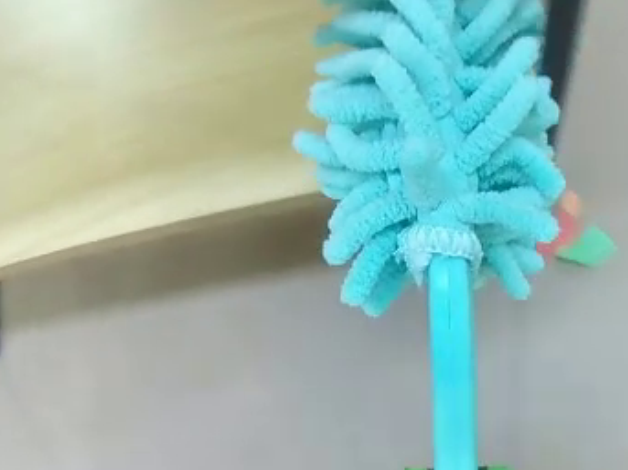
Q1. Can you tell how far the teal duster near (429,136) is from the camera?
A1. approx. 0.134 m

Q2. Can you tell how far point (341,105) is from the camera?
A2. approx. 0.147 m

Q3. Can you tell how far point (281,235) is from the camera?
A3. approx. 0.443 m

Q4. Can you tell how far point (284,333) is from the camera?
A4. approx. 0.425 m

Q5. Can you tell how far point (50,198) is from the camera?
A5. approx. 0.302 m

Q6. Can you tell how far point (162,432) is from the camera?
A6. approx. 0.427 m

